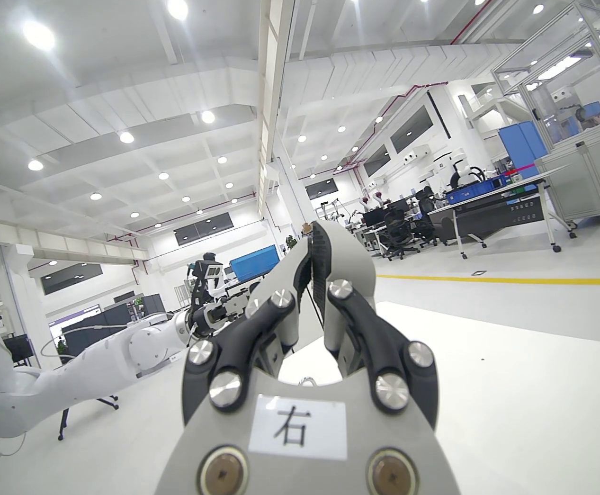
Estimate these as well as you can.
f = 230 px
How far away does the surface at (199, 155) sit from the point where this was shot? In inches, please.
165.1 in
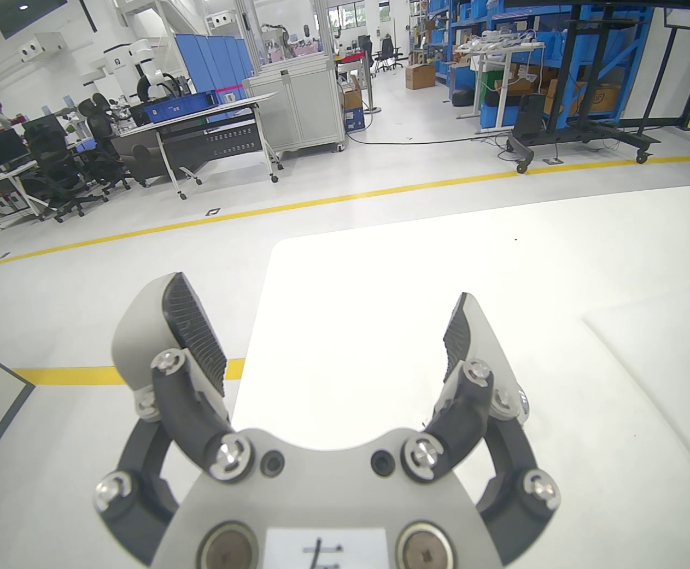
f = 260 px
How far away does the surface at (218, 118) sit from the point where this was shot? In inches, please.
95.2 in
